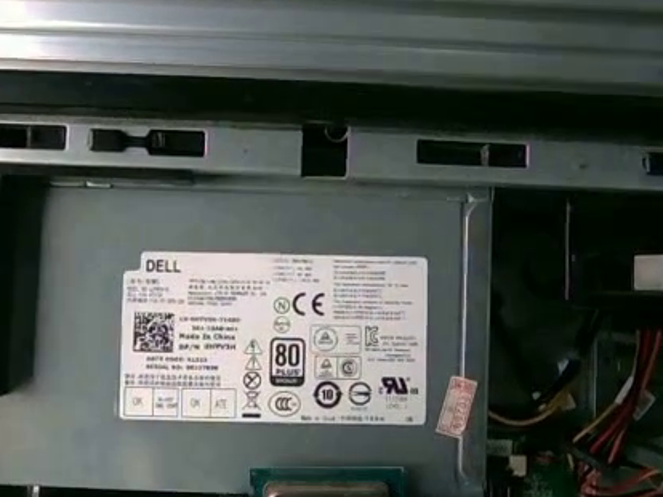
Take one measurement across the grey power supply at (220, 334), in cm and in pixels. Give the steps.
True span ≈ 11.4 cm
Opposite edges: (37, 329), (485, 343)
Apparent span = √((485 - 37)² + (343 - 329)²) = 448 px
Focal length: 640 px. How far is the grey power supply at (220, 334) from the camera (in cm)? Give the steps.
Depth = focal length × true span / apparent span = 640 × 11.4 / 448 = 16.3 cm
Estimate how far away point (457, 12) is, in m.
0.328
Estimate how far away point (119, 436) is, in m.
0.160
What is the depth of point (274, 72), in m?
0.326
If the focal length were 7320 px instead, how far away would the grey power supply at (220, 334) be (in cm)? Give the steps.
Depth = focal length × true span / apparent span = 7320 × 11.4 / 448 = 186.3 cm
